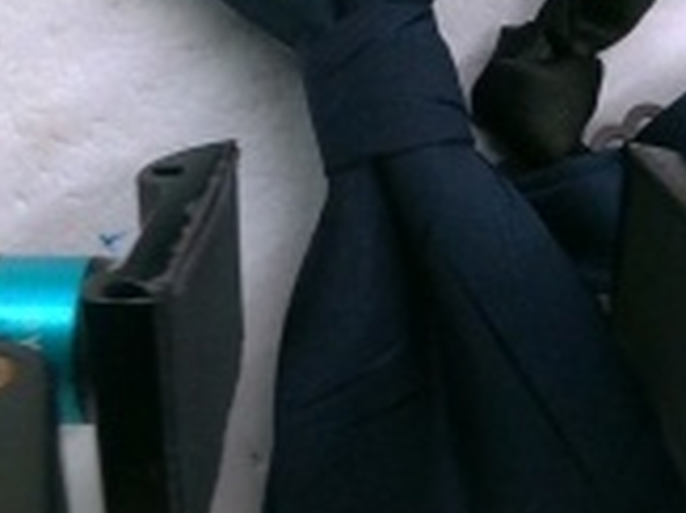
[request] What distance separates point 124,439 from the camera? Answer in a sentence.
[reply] Point 124,439 lies at roughly 7.4 cm from the camera.
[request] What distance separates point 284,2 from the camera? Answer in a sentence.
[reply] Point 284,2 lies at roughly 9.1 cm from the camera.
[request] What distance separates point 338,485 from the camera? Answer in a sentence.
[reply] Point 338,485 lies at roughly 9.5 cm from the camera.
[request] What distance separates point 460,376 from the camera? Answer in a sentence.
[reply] Point 460,376 lies at roughly 9.0 cm from the camera.
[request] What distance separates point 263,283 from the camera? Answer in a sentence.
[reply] Point 263,283 lies at roughly 11.9 cm from the camera.
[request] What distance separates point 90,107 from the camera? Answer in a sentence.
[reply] Point 90,107 lies at roughly 11.7 cm from the camera.
